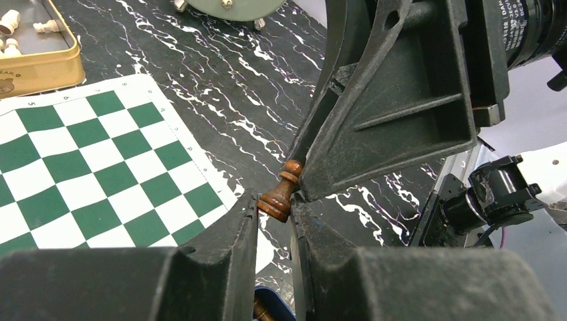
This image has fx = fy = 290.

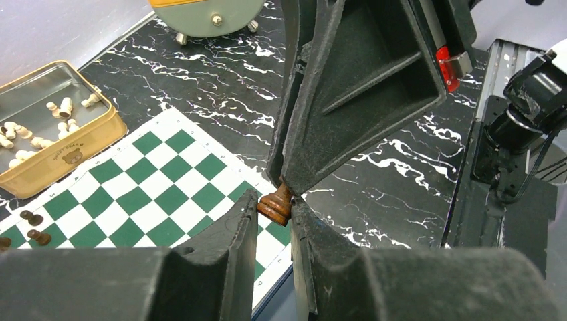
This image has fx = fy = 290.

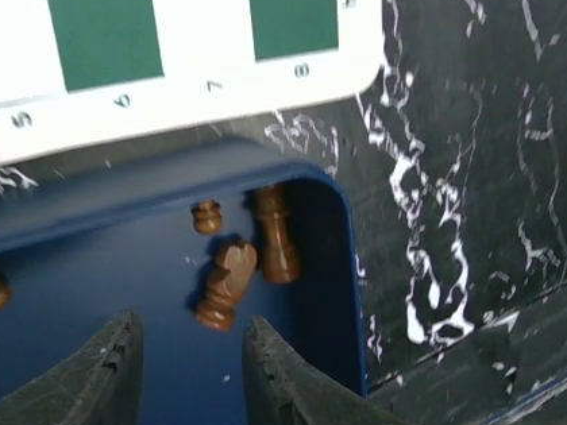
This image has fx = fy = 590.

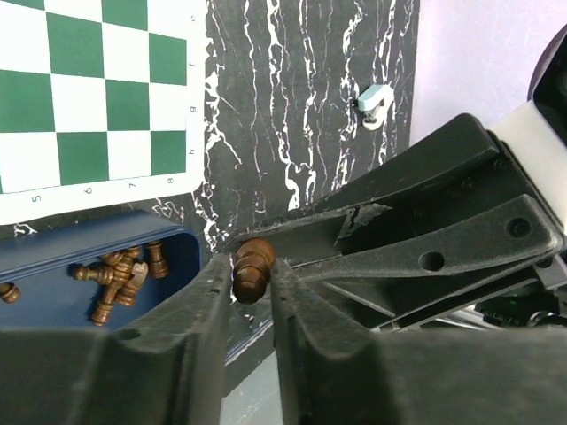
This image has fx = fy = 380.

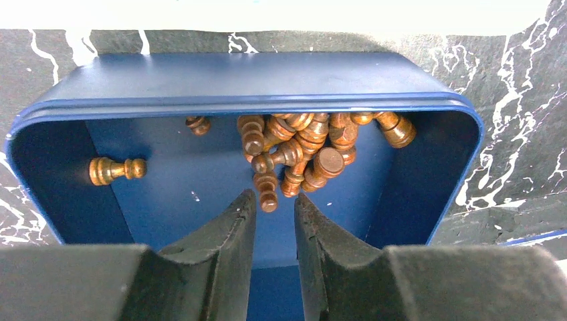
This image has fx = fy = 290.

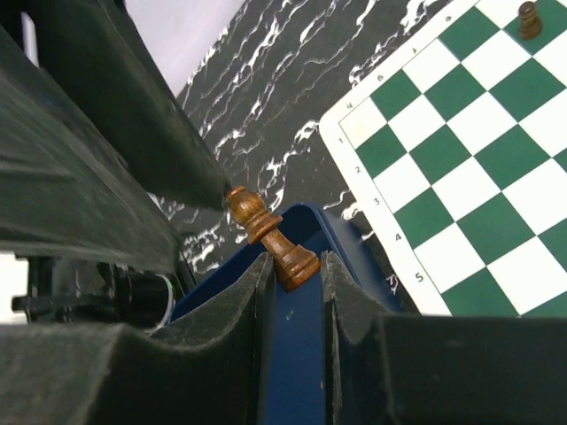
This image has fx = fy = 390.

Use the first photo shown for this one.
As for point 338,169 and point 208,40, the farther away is point 208,40.
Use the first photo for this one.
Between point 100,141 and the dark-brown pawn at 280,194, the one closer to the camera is the dark-brown pawn at 280,194.
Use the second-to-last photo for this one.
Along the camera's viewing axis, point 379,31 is 0.145m out.
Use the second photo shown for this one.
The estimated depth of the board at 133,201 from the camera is 0.410m.
